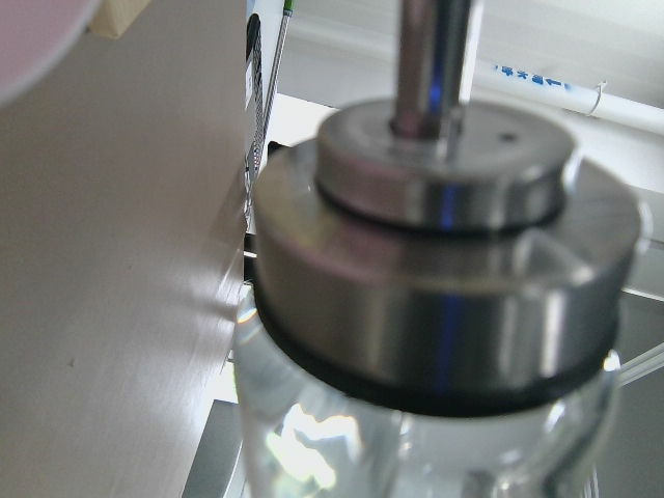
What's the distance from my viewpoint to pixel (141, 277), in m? 0.450 m, roughly.
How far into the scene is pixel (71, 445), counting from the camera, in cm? Approximately 38.4 cm.
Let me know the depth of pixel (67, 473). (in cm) Close to 39.1 cm.
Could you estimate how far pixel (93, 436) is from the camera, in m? Close to 0.427 m.
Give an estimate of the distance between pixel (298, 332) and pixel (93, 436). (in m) I'd say 0.250 m.
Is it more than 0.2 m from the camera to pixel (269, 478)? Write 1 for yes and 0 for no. 1
